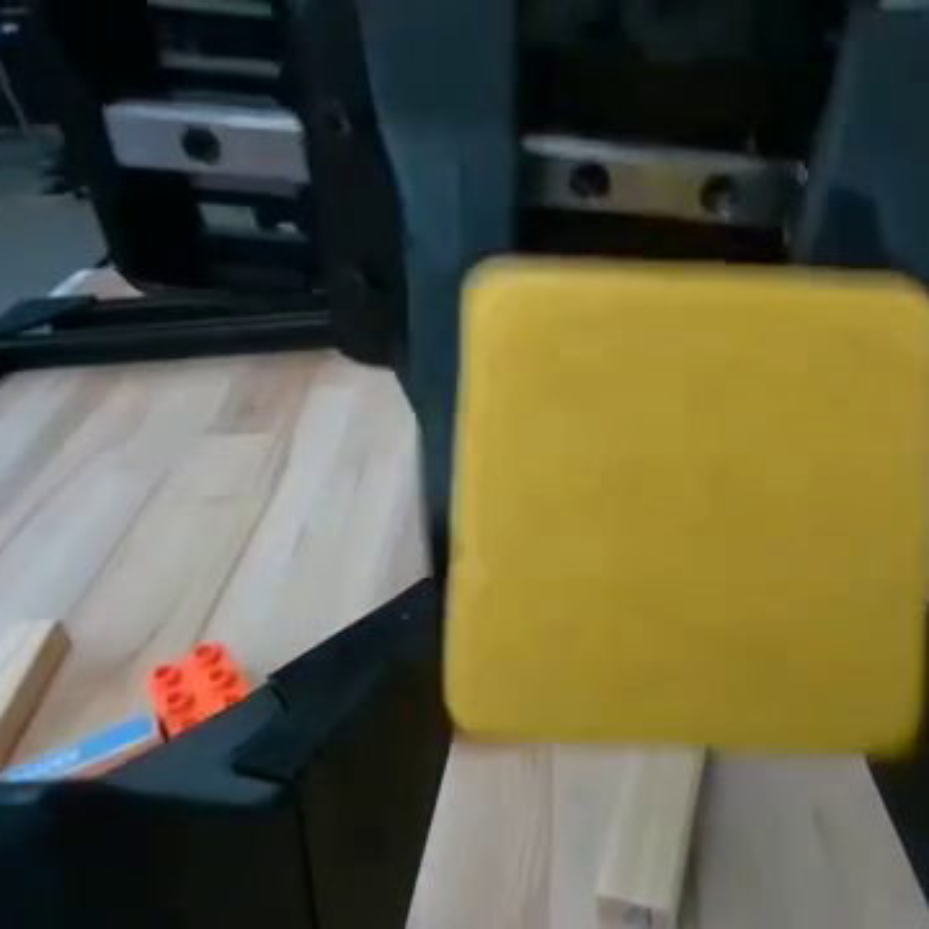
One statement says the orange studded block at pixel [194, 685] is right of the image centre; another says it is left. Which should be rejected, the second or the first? the first
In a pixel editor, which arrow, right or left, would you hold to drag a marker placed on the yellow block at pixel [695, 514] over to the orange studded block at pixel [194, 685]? left
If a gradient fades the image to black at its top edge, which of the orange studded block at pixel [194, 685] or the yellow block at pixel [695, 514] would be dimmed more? the yellow block
